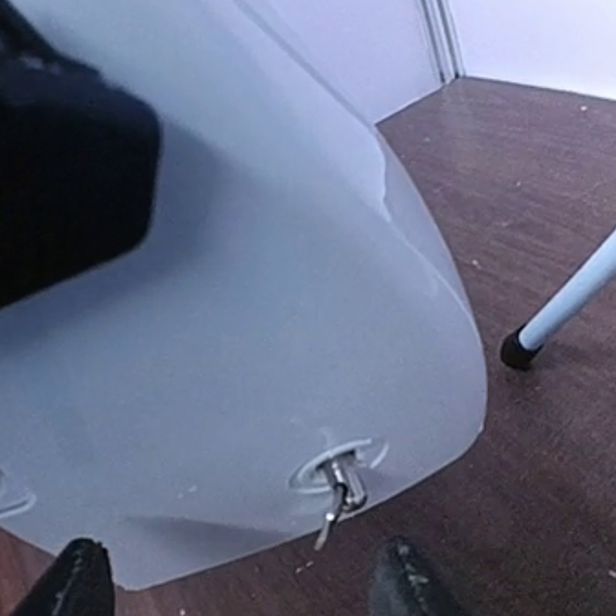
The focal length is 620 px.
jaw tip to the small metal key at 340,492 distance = 3.0 cm.
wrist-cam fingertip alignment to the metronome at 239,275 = Left 0.0 cm and up 5.4 cm.
